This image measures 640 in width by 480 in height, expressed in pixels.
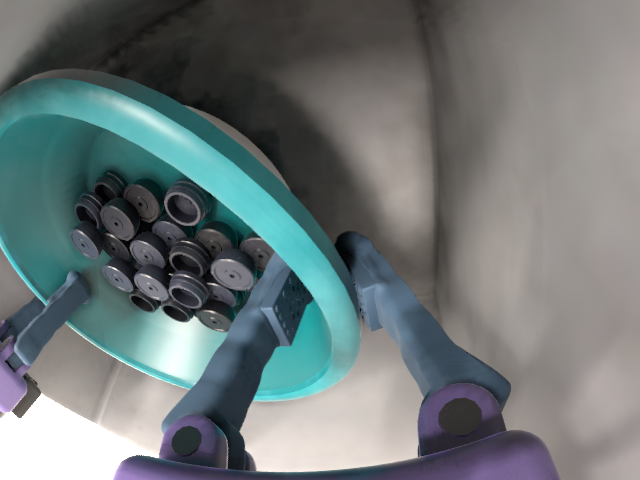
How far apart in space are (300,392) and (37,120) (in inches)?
8.62

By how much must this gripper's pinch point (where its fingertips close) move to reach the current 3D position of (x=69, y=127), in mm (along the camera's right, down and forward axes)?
(-145, -76, -27)

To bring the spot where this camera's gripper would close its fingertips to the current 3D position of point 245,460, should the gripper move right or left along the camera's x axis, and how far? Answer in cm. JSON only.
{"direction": "left", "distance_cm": 2.3}

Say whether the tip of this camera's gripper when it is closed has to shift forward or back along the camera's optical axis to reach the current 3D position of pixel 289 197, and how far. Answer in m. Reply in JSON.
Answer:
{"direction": "back", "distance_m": 0.058}

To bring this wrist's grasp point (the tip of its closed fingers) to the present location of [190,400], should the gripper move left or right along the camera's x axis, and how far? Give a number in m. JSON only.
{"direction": "left", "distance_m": 0.040}

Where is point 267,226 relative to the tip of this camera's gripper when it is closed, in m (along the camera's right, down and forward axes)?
(-0.016, -0.016, -0.060)

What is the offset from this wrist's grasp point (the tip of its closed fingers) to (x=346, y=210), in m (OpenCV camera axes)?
(0.016, -0.032, 0.058)

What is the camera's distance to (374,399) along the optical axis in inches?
7.73

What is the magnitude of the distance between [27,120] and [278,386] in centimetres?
22.5

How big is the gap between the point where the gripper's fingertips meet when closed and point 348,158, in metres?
0.07

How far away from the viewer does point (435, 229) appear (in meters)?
0.20

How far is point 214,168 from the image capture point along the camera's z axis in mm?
64

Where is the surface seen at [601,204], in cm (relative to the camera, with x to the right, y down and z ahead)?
(4.7, -0.6, 3.0)

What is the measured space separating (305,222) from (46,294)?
248 mm

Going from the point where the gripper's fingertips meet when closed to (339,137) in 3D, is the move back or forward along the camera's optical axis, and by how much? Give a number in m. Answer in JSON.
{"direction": "forward", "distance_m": 0.023}

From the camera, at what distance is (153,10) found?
0.295 feet

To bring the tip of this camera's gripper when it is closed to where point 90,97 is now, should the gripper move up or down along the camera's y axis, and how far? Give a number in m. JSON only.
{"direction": "up", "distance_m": 0.049}

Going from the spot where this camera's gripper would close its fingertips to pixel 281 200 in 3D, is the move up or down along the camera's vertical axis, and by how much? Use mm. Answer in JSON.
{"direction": "up", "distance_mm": 22}

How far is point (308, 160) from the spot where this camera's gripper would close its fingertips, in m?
0.07

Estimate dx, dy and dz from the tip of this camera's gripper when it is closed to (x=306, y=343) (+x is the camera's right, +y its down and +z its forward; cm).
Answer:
(-1.1, 5.6, 4.4)
